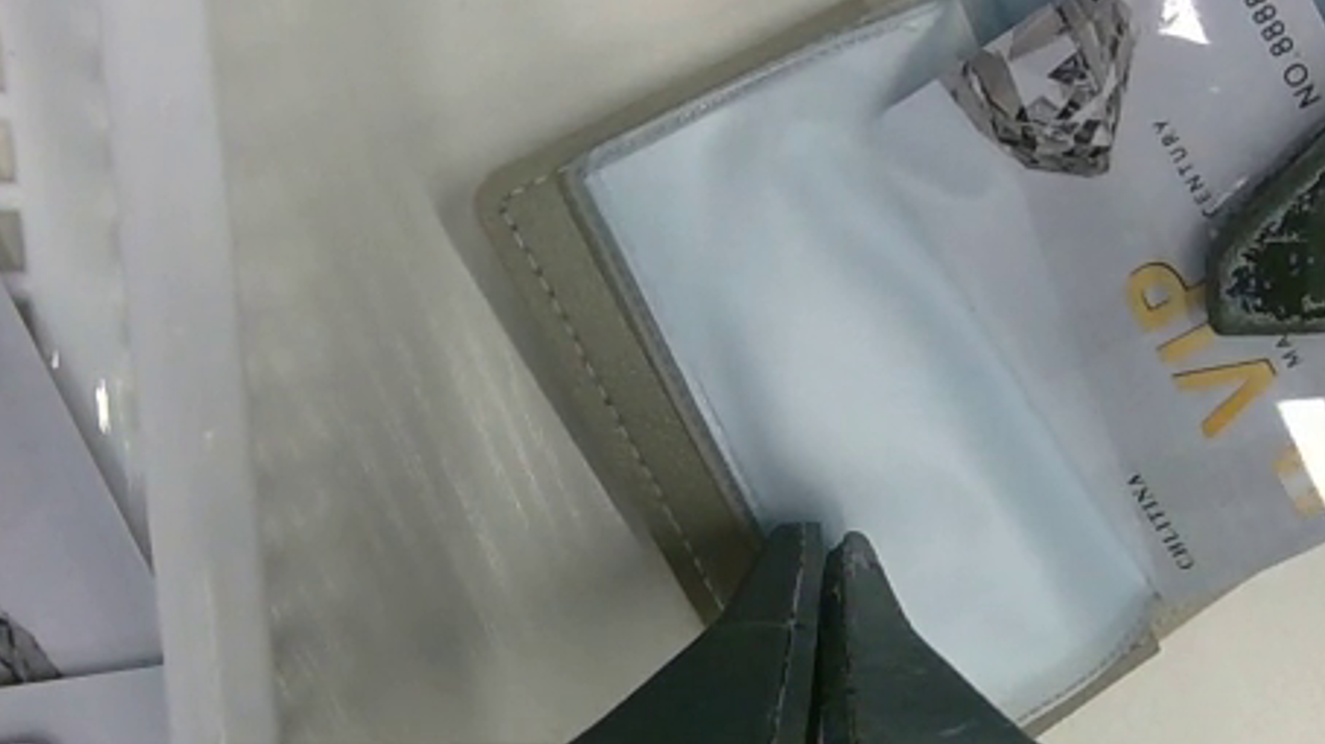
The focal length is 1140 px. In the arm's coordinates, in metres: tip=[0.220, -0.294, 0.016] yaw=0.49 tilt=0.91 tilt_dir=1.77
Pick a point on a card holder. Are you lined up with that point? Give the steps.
Card holder: at (824, 360)
Spot straight below the gripper: (799, 556)
Error right in the picture ≈ 0.002 m
Error up in the picture ≈ 0.026 m
Picture right, in the arm's axes = (cos(yaw), sin(yaw)) = (cos(0.49), sin(0.49)) = (0.882, 0.471)
Picture up, in the arm's axes = (-sin(yaw), cos(yaw)) = (-0.471, 0.882)
Move = error right × picture right + error up × picture up = 0.002 × (0.882, 0.471) + 0.026 × (-0.471, 0.882) = (-0.010, 0.024) m
Goal = tip + move = (0.220, -0.294) + (-0.010, 0.024) = (0.210, -0.270) m
Distance to move = √((-0.010)² + 0.024²) = 0.026 m
Lined up (within 0.02 m)? 0.026 ≥ 0.02, so no
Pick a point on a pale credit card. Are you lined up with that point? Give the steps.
Pale credit card: at (1192, 339)
Spot straight below the gripper: (799, 556)
Error right in the picture ≈ 0.047 m
Error up in the picture ≈ 0.029 m
Picture right, in the arm's axes = (cos(yaw), sin(yaw)) = (cos(0.49), sin(0.49)) = (0.882, 0.471)
Picture up, in the arm's axes = (-sin(yaw), cos(yaw)) = (-0.471, 0.882)
Move = error right × picture right + error up × picture up = 0.047 × (0.882, 0.471) + 0.029 × (-0.471, 0.882) = (0.028, 0.048) m
Goal = tip + move = (0.220, -0.294) + (0.028, 0.048) = (0.248, -0.246) m
Distance to move = √(0.028² + 0.048²) = 0.056 m
Lined up (within 0.02 m)? 0.056 ≥ 0.02, so no
